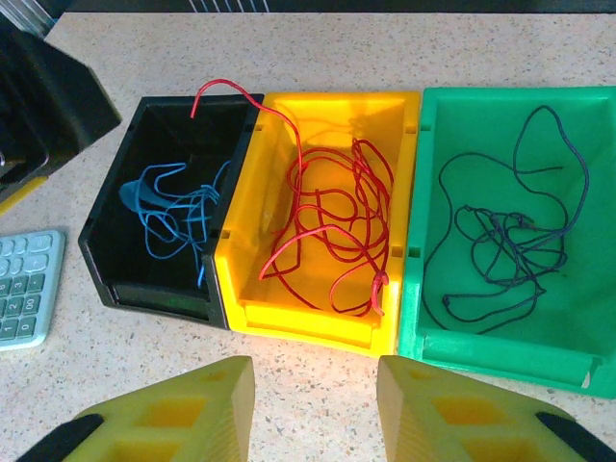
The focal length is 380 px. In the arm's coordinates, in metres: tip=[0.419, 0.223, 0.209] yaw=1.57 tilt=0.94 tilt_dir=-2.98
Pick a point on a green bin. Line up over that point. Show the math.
Green bin: at (500, 346)
Spot straight below the gripper: (377, 405)
Error right in the picture ≈ 0.079 m
Error up in the picture ≈ 0.029 m
Picture right, in the arm's axes = (cos(yaw), sin(yaw)) = (cos(1.57), sin(1.57)) = (0.001, 1.000)
Picture up, in the arm's axes = (-sin(yaw), cos(yaw)) = (-1.000, 0.001)
Move = error right × picture right + error up × picture up = 0.079 × (0.001, 1.000) + 0.029 × (-1.000, 0.001) = (-0.029, 0.079) m
Target = tip + move = (0.419, 0.223) + (-0.029, 0.079) = (0.390, 0.302) m
Length of the move = √((-0.029)² + 0.079²) = 0.084 m
Lined up already (within 0.02 m)? 0.084 ≥ 0.02, so no
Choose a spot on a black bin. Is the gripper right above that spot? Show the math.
Black bin: at (153, 290)
Spot straight below the gripper: (377, 405)
Error right in the picture ≈ -0.161 m
Error up in the picture ≈ 0.083 m
Picture right, in the arm's axes = (cos(yaw), sin(yaw)) = (cos(1.57), sin(1.57)) = (0.001, 1.000)
Picture up, in the arm's axes = (-sin(yaw), cos(yaw)) = (-1.000, 0.001)
Move = error right × picture right + error up × picture up = -0.161 × (0.001, 1.000) + 0.083 × (-1.000, 0.001) = (-0.083, -0.161) m
Target = tip + move = (0.419, 0.223) + (-0.083, -0.161) = (0.336, 0.062) m
Length of the move = √((-0.083)² + (-0.161)²) = 0.181 m
Lined up (within 0.02 m)? 0.181 ≥ 0.02, so no
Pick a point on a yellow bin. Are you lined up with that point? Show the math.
Yellow bin: at (308, 322)
Spot straight below the gripper: (377, 405)
Error right in the picture ≈ -0.038 m
Error up in the picture ≈ 0.051 m
Picture right, in the arm's axes = (cos(yaw), sin(yaw)) = (cos(1.57), sin(1.57)) = (0.001, 1.000)
Picture up, in the arm's axes = (-sin(yaw), cos(yaw)) = (-1.000, 0.001)
Move = error right × picture right + error up × picture up = -0.038 × (0.001, 1.000) + 0.051 × (-1.000, 0.001) = (-0.051, -0.038) m
Target = tip + move = (0.419, 0.223) + (-0.051, -0.038) = (0.368, 0.185) m
Length of the move = √((-0.051)² + (-0.038)²) = 0.064 m
Lined up (within 0.02 m)? 0.064 ≥ 0.02, so no
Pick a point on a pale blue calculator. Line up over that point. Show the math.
Pale blue calculator: at (24, 290)
Spot straight below the gripper: (377, 405)
Error right in the picture ≈ -0.325 m
Error up in the picture ≈ 0.105 m
Picture right, in the arm's axes = (cos(yaw), sin(yaw)) = (cos(1.57), sin(1.57)) = (0.001, 1.000)
Picture up, in the arm's axes = (-sin(yaw), cos(yaw)) = (-1.000, 0.001)
Move = error right × picture right + error up × picture up = -0.325 × (0.001, 1.000) + 0.105 × (-1.000, 0.001) = (-0.105, -0.325) m
Target = tip + move = (0.419, 0.223) + (-0.105, -0.325) = (0.314, -0.102) m
Length of the move = √((-0.105)² + (-0.325)²) = 0.342 m
Lined up already (within 0.02 m)? 0.342 ≥ 0.02, so no
